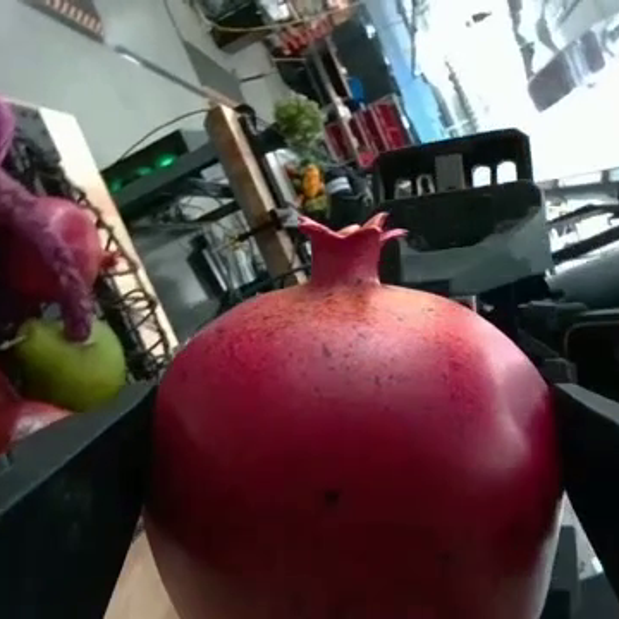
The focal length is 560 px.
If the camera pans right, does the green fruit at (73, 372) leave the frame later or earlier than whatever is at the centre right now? Earlier.
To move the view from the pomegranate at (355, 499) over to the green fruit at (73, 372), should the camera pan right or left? Left.
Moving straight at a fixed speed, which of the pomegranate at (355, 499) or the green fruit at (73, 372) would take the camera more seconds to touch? The green fruit.
